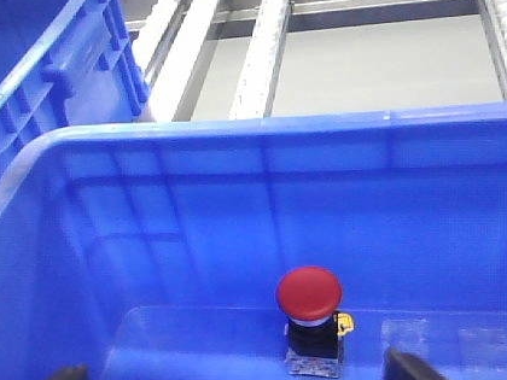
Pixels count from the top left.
Which way should the blue crate seen at (128, 251) slide to reach the nearer side edge of the photo, left or right?
left

Would a gripper entering from the right border of the photo reach the blue crate seen at (128, 251) sooner than one entering from the left border?
no

